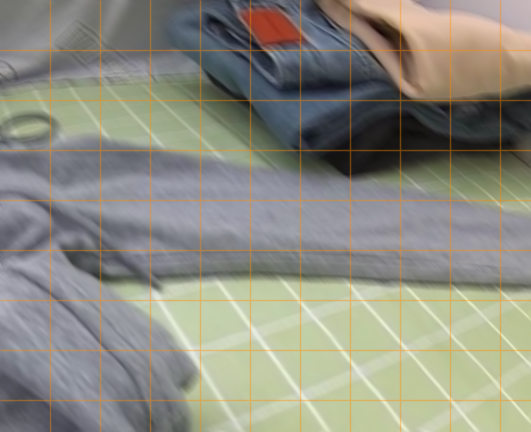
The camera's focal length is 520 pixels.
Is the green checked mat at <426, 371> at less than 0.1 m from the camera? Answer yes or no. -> No.
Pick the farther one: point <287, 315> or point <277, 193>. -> point <277, 193>
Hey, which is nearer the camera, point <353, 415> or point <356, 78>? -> point <353, 415>
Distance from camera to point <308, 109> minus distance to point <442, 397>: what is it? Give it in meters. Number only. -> 0.139
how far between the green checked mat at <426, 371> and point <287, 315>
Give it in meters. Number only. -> 0.086
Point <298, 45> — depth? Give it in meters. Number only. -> 0.412
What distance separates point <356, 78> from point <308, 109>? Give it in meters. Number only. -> 0.055
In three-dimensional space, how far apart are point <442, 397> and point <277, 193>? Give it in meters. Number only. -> 0.198
